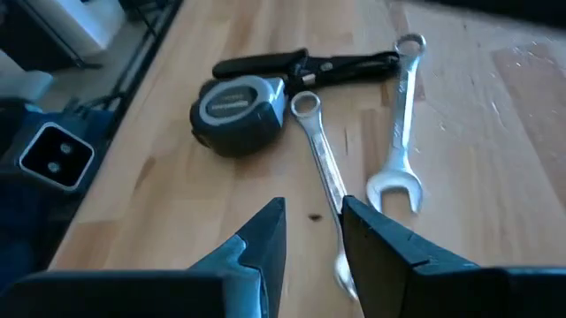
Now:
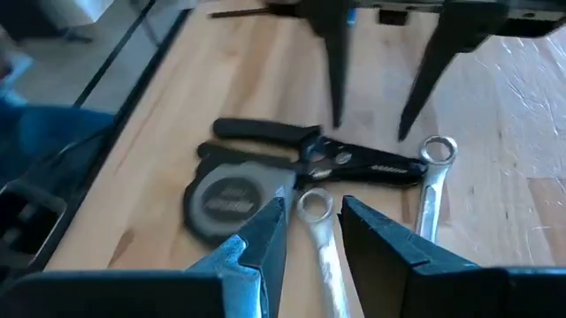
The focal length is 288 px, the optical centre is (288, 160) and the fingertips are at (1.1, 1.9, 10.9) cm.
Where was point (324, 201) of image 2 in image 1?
[313, 99]
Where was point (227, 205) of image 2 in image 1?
[228, 105]
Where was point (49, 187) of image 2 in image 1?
[79, 134]
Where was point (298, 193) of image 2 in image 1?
[289, 99]
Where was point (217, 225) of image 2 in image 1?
[221, 119]
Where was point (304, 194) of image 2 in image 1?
[294, 97]
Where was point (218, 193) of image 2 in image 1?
[219, 99]
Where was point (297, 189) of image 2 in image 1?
[287, 94]
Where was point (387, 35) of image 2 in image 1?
out of view
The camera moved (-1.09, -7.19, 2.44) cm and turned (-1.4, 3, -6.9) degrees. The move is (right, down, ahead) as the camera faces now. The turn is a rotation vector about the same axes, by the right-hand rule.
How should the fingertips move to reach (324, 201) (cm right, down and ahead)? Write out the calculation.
In image 1: (313, 99)
Lens distortion: small
With the camera's turn undone = (313, 99) rotated by (1.4, -3, 6.9) degrees = (306, 94)
Disparity in y = 94 - 201 = -107 px
Pixels from centre = 94 - 160 = -66 px
Depth = (focal length * move down - pixels from centre * move ahead) / disparity = (288 * (-7.19) - (-66) * 2.44) / (-107) = (-2070.72 - (-161.04)) / (-107) = -1909.68 / (-107) = 17.8 cm
Right of the camera = (x - centre x) * depth / focal length = (324 - 288) * 17.8 / 288 = 2.2 cm
Down from the camera = (y - centre y) * depth / focal length = (201 - 160) * 17.8 / 288 = 2.5 cm
From the fingertips = (right, down, depth) - fingertips = (2.2, 2.5, 17.8) - (1.1, 1.9, 10.9) = (1.1, 0.6, 6.9) cm
Between the fingers? no
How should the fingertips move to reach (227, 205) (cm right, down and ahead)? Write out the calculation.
In image 1: (228, 105)
Lens distortion: small
With the camera's turn undone = (228, 105) rotated by (1.4, -3, 6.9) degrees = (219, 89)
Disparity in y = 89 - 205 = -116 px
Pixels from centre = 89 - 160 = -71 px
Depth = (focal length * move down - pixels from centre * move ahead) / disparity = (288 * (-7.19) - (-71) * 2.44) / (-116) = (-2070.72 - (-173.24)) / (-116) = -1897.48 / (-116) = 16.4 cm
Right of the camera = (x - centre x) * depth / focal length = (227 - 288) * 16.4 / 288 = -3.5 cm
Down from the camera = (y - centre y) * depth / focal length = (205 - 160) * 16.4 / 288 = 2.6 cm
From the fingertips = (right, down, depth) - fingertips = (-3.5, 2.6, 16.4) - (1.1, 1.9, 10.9) = (-4.6, 0.7, 5.5) cm
Between the fingers? no
